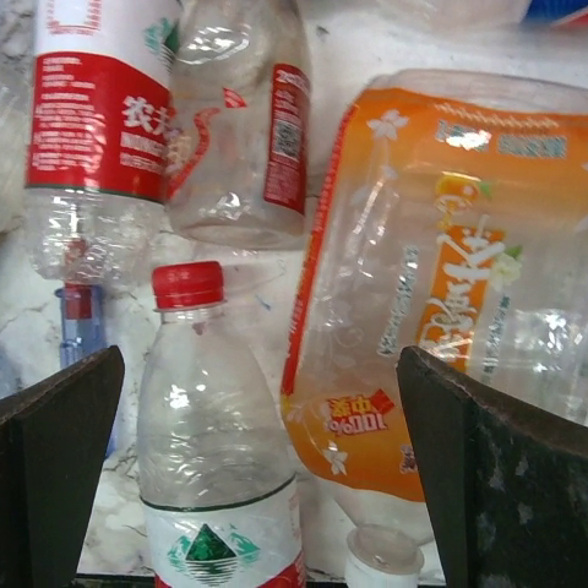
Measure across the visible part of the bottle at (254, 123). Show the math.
Physical span ~ 5.5 cm
Endpoints: (171, 120), (306, 126)
Span in pixels = sqrt((306 - 171)**2 + (126 - 120)**2) = 135 px
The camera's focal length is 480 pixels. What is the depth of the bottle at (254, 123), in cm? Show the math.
Depth = focal length * physical span / span in pixels = 480 * 5.5 / 135 = 19.6 cm
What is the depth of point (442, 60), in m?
0.216
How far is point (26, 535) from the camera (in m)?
0.094
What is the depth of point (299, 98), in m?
0.193
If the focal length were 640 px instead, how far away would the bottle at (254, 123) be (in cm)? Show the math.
Depth = focal length * physical span / span in pixels = 640 * 5.5 / 135 = 26.1 cm
